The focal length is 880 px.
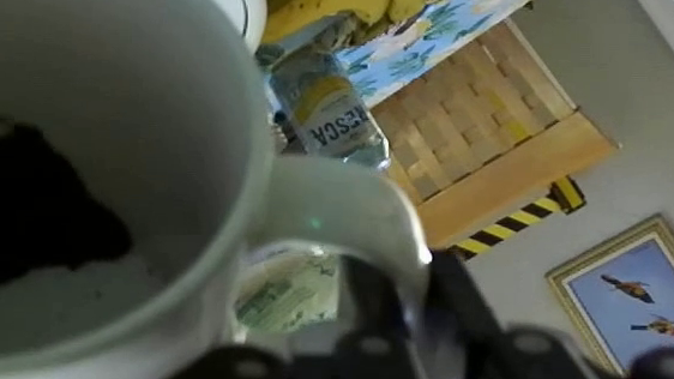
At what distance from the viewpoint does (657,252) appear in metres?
2.117

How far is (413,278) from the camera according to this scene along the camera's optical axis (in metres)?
0.147

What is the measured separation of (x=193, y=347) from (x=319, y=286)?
1.429 feet

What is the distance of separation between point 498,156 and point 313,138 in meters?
0.603

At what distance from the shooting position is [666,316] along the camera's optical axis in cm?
206.8

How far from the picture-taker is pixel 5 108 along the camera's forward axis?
0.175m

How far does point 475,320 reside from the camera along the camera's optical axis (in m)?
0.132

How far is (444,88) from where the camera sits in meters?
1.223

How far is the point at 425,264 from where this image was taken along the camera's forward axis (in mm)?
153

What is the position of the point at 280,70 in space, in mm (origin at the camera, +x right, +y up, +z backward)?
(-43, 88, -649)

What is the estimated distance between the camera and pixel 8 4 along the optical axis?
15.7 cm

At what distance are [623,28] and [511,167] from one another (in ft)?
4.366

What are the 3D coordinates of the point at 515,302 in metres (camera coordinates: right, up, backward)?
(0.412, -0.266, -2.115)

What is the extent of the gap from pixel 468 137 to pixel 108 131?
41.71 inches

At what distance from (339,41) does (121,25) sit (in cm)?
48.8

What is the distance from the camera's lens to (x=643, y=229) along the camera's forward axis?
214.0 centimetres

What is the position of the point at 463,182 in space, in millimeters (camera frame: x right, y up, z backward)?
(167, 9, -1202)
